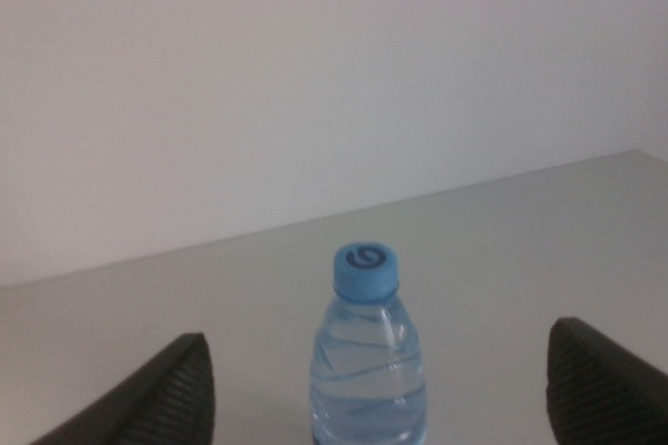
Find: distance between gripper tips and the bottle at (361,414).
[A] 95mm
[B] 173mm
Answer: [B] 173mm
